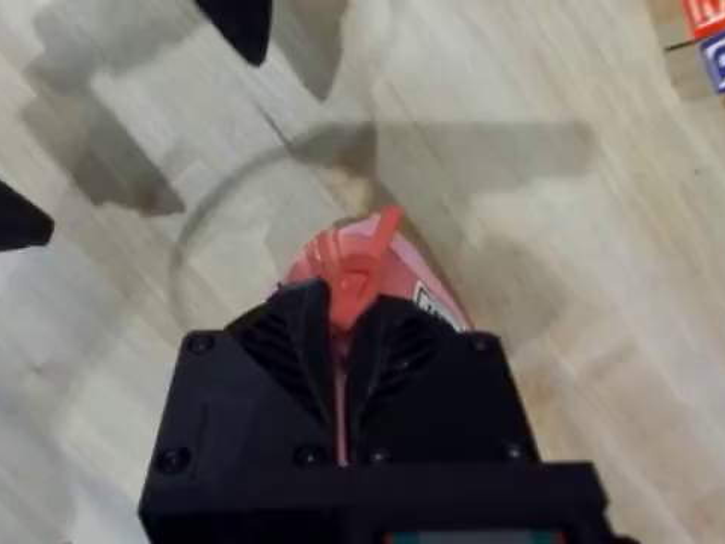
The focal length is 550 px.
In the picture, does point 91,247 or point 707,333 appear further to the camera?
point 707,333

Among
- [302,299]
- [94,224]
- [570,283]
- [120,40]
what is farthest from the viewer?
[570,283]

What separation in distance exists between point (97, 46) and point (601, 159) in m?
0.292

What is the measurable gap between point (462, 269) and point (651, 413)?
0.160m

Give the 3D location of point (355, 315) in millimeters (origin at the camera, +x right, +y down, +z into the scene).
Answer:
(-2, 15, 187)

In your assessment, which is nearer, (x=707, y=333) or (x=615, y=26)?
(x=615, y=26)

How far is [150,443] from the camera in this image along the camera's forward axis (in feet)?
1.152

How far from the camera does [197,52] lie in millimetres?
300

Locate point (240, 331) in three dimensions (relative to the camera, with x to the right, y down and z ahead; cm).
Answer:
(-3.7, 1.8, 16.8)

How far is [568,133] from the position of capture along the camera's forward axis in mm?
323

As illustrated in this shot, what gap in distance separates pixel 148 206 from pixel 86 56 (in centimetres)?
8.7

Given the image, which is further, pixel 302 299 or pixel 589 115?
pixel 589 115

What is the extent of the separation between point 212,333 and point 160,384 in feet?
0.673

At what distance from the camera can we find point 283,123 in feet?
1.021

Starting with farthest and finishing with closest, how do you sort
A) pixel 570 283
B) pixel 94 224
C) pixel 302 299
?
1. pixel 570 283
2. pixel 94 224
3. pixel 302 299

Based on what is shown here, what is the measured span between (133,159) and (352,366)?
0.693 feet

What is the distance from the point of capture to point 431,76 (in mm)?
311

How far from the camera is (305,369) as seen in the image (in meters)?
0.162

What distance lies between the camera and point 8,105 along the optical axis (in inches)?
11.76

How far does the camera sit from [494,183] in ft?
1.072

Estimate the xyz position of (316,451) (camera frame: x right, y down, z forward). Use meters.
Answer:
(-0.011, 0.043, 0.133)

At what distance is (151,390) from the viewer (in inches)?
13.49

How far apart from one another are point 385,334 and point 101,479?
279 millimetres
